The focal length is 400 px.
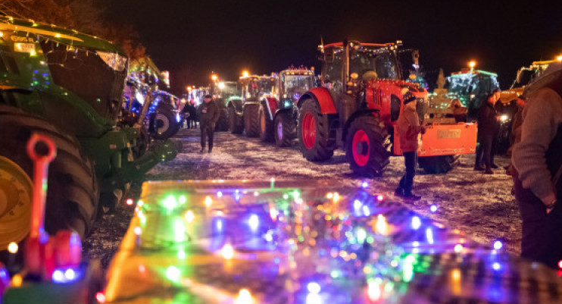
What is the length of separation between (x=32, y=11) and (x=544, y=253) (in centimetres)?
1712

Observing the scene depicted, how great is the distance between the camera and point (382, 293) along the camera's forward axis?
3.40 ft

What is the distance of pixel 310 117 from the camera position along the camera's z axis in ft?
34.3

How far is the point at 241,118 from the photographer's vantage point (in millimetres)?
19063

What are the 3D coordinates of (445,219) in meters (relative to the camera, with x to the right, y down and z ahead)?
(2.19, 0.89, 5.12)

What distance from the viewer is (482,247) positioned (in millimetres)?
1252

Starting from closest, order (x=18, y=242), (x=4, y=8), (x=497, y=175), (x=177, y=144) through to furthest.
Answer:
(x=18, y=242)
(x=177, y=144)
(x=497, y=175)
(x=4, y=8)

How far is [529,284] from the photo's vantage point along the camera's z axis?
104 cm

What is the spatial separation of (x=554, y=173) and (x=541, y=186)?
0.45 ft

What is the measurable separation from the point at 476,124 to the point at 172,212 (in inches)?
327

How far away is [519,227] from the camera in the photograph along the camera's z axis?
4.73 metres

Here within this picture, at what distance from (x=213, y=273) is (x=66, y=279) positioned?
362 mm

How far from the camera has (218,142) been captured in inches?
610

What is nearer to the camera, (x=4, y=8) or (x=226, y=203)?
(x=226, y=203)

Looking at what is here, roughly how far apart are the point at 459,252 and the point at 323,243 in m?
0.45

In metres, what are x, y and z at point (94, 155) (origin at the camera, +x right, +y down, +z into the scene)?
(-2.02, 0.04, 4.50)

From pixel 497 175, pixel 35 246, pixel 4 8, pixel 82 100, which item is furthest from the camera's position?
pixel 4 8

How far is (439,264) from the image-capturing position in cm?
119

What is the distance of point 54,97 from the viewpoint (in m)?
4.40

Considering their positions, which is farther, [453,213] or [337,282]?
[453,213]

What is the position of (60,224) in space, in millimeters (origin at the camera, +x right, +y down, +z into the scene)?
(-1845, 610, 3519)

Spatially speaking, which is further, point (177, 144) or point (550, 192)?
point (177, 144)

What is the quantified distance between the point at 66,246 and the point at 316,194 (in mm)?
1244
